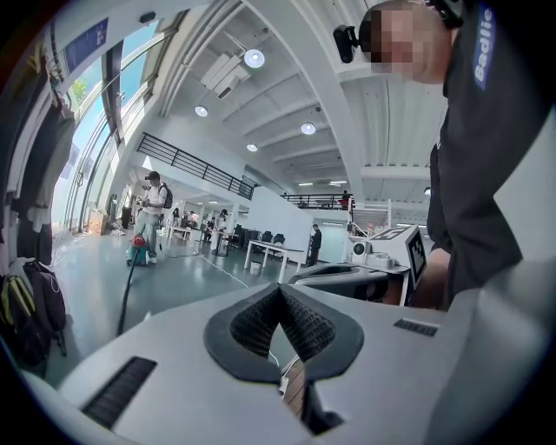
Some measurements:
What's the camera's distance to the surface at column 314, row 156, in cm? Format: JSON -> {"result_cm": 718.0}
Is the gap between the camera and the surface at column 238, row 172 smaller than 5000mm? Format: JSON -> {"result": false}
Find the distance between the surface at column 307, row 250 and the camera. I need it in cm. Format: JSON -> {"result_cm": 513.3}
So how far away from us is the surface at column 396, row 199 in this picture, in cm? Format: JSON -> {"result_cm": 309.9}
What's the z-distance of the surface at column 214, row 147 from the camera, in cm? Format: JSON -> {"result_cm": 573.8}
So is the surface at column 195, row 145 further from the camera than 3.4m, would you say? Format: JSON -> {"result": true}
